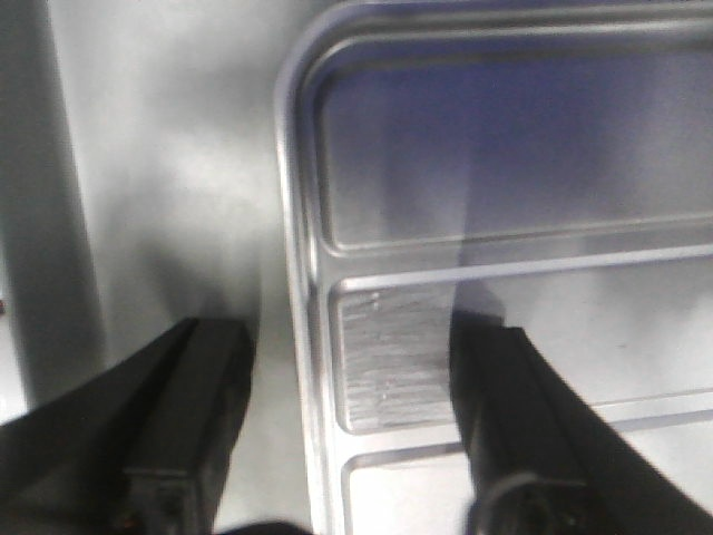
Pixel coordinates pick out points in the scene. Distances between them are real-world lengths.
A straight line from point column 592, row 263 to point column 245, row 210 would be 3 in long.
The depth of the silver tray at column 501, row 166 is 4 in.
The distance between the lens and point column 573, row 446 is 3 in.
Comparing how far point column 592, row 263 and point column 114, row 416 are from the camera, the farther is point column 592, row 263.
Between point column 178, row 473 and point column 116, row 359, the one lying at greater depth is point column 116, row 359.
Point column 66, row 61 appears at a camera distance of 4 in.
